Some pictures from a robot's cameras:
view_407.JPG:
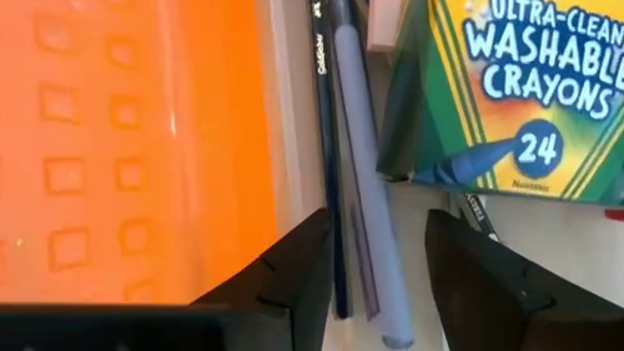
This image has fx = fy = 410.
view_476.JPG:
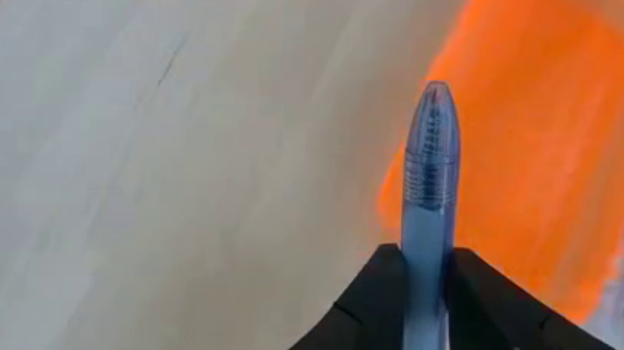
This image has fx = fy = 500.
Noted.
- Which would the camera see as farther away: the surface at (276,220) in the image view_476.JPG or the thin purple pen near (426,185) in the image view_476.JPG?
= surface at (276,220) in the image view_476.JPG
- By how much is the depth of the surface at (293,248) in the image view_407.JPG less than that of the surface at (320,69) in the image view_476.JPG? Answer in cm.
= 19.0
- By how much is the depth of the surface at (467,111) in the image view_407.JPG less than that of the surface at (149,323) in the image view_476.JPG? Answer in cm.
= 14.5
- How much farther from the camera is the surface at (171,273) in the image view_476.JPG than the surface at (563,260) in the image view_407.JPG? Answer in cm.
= 9.3
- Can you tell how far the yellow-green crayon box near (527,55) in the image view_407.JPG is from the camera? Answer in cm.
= 9.0
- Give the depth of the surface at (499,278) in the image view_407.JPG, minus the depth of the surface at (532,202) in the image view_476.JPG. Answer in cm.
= -21.2
